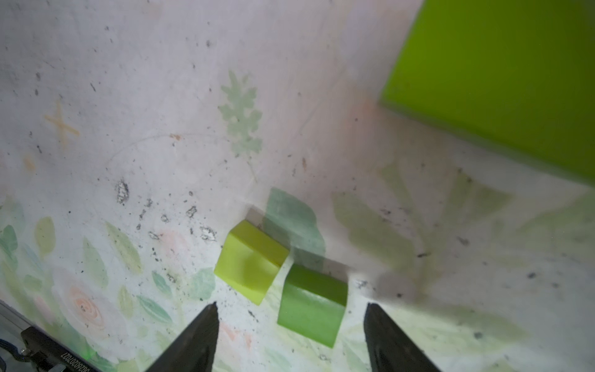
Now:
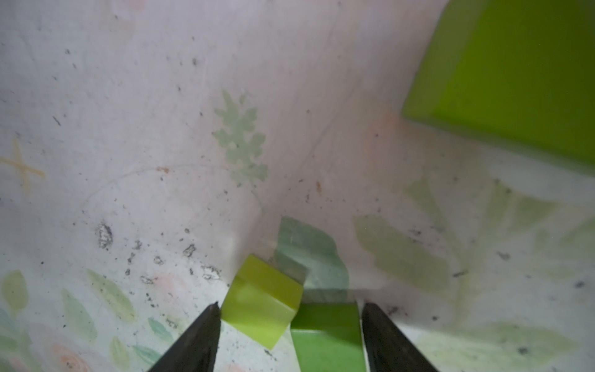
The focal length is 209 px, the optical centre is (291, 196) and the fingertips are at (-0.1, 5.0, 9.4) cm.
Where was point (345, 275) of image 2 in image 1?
[322, 246]
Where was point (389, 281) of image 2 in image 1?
[360, 255]
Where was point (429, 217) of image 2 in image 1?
[398, 198]
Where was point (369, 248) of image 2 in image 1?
[344, 223]
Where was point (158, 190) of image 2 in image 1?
[170, 154]
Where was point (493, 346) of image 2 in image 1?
[450, 328]
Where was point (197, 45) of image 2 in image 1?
[211, 29]
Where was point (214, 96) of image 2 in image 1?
[222, 75]
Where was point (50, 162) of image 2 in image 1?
[84, 123]
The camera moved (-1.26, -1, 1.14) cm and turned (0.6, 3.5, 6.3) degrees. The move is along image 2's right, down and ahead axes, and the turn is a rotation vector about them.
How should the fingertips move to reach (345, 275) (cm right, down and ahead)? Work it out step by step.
Same point in image 1: (322, 246)
Lens distortion: small
With the camera's turn undone = (322, 246) rotated by (-0.6, -3.5, -6.3) degrees = (315, 245)
Parallax in x = 315 - 345 = -30 px
Pixels from centre = 315 - 291 = 24 px
Depth = (focal length · move right - pixels from centre · move ahead) / parallax = (209 · (-1.26) - 24 · 1.14) / (-30) = (-263.34 - 27.36) / (-30) = -290.7 / (-30) = 9.7 cm
Right of the camera ≈ 2.5 cm
Down from the camera ≈ 3.4 cm
Offset = (right, down, depth) - fingertips = (2.5, 3.4, 9.7) - (-0.1, 5.0, 9.4) = (2.6, -1.6, 0.3) cm
Would closing now pinch that exact spot? maybe
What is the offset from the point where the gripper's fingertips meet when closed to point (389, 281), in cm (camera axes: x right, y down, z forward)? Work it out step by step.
Same point in image 1: (360, 255)
Lens distortion: small
With the camera's turn undone = (360, 255) rotated by (-0.6, -3.5, -6.3) degrees = (352, 249)
Parallax in x = 352 - 389 = -37 px
Pixels from centre = 352 - 291 = 61 px
Depth = (focal length · move right - pixels from centre · move ahead) / parallax = (209 · (-1.26) - 61 · 1.14) / (-37) = (-263.34 - 69.54) / (-37) = -332.88 / (-37) = 9.0 cm
Right of the camera ≈ 4.2 cm
Down from the camera ≈ 3.4 cm
Offset = (right, down, depth) - fingertips = (4.2, 3.4, 9.0) - (-0.1, 5.0, 9.4) = (4.3, -1.6, -0.4) cm
Would closing now pinch that exact spot? maybe
